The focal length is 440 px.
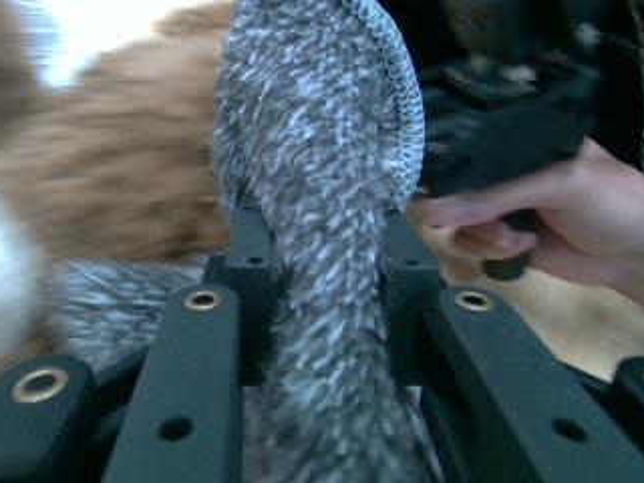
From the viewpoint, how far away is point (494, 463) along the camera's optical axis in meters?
0.05

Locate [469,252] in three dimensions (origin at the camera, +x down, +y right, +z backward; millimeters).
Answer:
(6, 78, -239)

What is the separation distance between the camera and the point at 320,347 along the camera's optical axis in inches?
2.96

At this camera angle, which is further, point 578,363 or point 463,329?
point 578,363

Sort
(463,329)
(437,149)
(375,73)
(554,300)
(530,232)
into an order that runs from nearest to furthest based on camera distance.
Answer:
(463,329), (375,73), (437,149), (530,232), (554,300)

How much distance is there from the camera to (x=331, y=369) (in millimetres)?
74

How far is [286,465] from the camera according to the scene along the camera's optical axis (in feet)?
0.23

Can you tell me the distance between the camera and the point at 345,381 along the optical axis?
0.07m

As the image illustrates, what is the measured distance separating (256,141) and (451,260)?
8.10 inches

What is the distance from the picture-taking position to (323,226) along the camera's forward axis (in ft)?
0.28

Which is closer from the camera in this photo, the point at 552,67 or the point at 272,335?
the point at 272,335

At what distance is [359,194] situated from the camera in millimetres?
90

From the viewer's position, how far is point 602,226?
202 millimetres

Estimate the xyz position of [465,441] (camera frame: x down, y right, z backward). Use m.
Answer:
(0.029, 0.020, -0.064)

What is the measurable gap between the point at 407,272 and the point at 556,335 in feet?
0.74

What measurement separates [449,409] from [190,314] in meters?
0.04

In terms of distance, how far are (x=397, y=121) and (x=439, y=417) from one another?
0.07 metres
